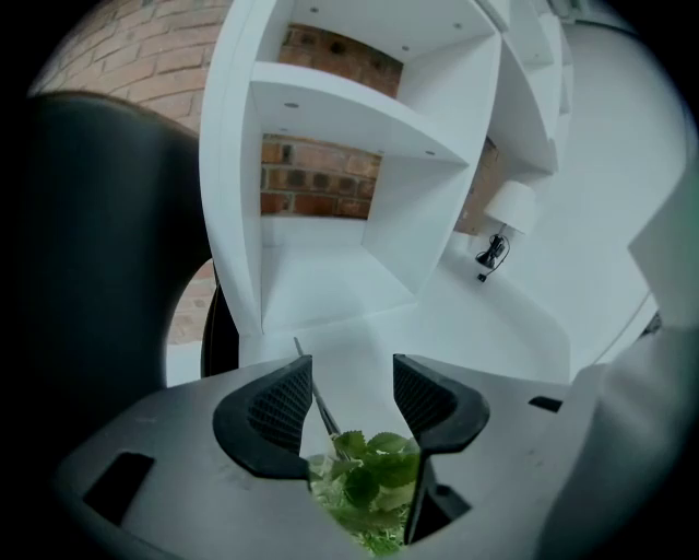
1. What distance is the spot at pixel (247, 147) from the camera at?
(1) 5.5 centimeters
(2) 7.7 centimeters
(3) 10.9 centimeters
(4) 3.9 centimeters
3
2. Please report the distance between the lens and the spot at pixel (322, 126).
(1) 10.1 centimeters
(2) 17.0 centimeters
2
3. What's nearer the camera in this picture, the spot at pixel (255, 353) or the spot at pixel (381, 359)?
(1) the spot at pixel (255, 353)
(2) the spot at pixel (381, 359)
1
4. From the camera, how far is the spot at pixel (430, 299)?
(1) 17.0 centimeters
(2) 114.8 centimeters
(3) 32.1 centimeters
(4) 60.7 centimeters
3
5. Estimate how far from the lens the spot at pixel (387, 293) is.
(1) 3.9 centimeters
(2) 15.1 centimeters
(3) 29.5 centimeters
(4) 7.7 centimeters
3
6. Based on this photo, what's the distance between the spot at pixel (322, 126) and the spot at pixel (247, 147)?
(1) 6.2 centimeters
(2) 11.7 centimeters
2
